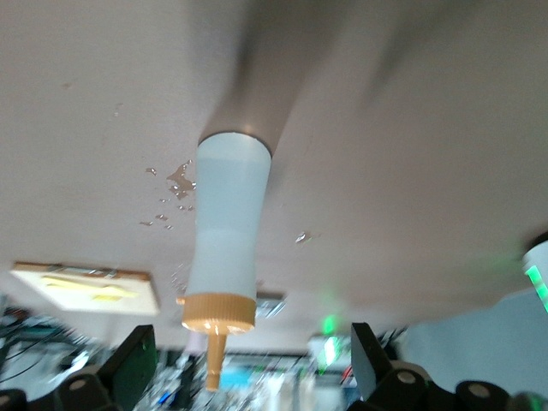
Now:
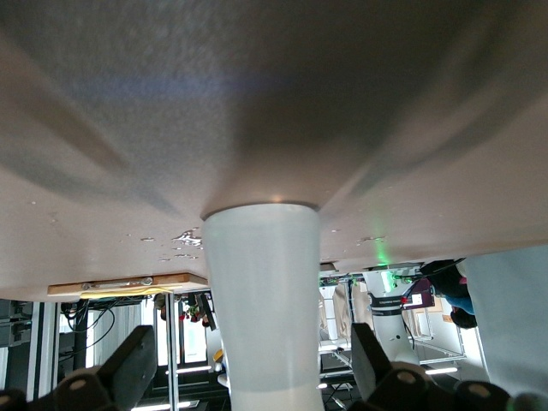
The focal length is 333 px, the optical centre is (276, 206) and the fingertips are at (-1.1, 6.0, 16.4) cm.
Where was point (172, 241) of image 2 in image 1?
[165, 184]
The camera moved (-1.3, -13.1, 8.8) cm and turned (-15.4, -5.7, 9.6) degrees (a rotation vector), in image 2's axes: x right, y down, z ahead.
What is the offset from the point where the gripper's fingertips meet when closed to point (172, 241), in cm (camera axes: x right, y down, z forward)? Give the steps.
Match in image 1: (165, 184)
Lens distortion: small
Corrected for the turn = (165, 184) rotated by (15.4, 5.7, -9.6) degrees = (187, 110)
Disparity in y = 110 - 241 = -131 px
Pixels from centre = 110 - 206 = -96 px
Depth = (focal length · move down - pixels from centre · move ahead) / disparity = (333 · (-13.1) - (-96) · 8.8) / (-131) = (-4362.3 - (-844.8)) / (-131) = -3517.5 / (-131) = 26.9 cm
Right of the camera = (x - centre x) · depth / focal length = (172 - 276) · 26.9 / 333 = -8.4 cm
Down from the camera = (y - centre y) · depth / focal length = (241 - 206) · 26.9 / 333 = 2.8 cm
Offset = (right, down, depth) - fingertips = (-8.4, 2.8, 26.9) - (-1.1, 6.0, 16.4) = (-7.3, -3.2, 10.5) cm
If I closed now, would that point be between the fingertips? no
